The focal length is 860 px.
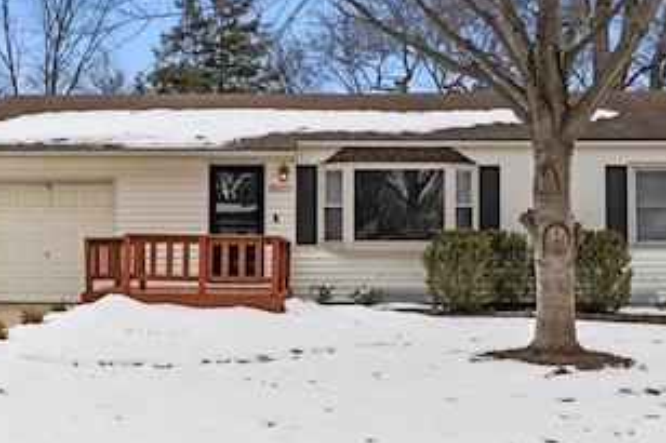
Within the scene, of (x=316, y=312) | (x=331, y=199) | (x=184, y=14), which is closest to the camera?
(x=184, y=14)

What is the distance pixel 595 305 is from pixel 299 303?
4.34 m

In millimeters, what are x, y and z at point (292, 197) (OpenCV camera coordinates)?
(-638, -393, 14021)

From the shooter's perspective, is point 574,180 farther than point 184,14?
Yes

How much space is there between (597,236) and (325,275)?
433 cm

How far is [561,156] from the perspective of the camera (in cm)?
802

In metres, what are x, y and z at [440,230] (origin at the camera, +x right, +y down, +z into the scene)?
(1.74, 0.14, 13.75)

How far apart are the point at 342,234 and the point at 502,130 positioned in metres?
3.14

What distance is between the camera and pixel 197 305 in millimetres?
11763

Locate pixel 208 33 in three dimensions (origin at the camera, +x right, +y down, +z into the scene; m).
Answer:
(-4.30, -6.57, 30.08)

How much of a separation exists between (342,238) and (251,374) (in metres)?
6.54

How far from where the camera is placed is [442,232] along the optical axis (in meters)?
13.5

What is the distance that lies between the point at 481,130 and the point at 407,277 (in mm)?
2712

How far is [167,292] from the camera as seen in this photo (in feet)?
39.1

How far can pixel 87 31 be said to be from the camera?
28815 mm

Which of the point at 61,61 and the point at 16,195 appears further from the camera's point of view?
the point at 61,61

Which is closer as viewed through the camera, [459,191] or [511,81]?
[511,81]

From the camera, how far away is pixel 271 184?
14071 millimetres

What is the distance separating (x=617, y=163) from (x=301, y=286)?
5495 mm

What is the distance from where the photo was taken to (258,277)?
12.0 metres

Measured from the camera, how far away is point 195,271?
43.8ft

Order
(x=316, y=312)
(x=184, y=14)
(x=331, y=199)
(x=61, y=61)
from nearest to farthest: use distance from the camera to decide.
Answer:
(x=184, y=14)
(x=316, y=312)
(x=331, y=199)
(x=61, y=61)

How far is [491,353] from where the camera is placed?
8.26 meters
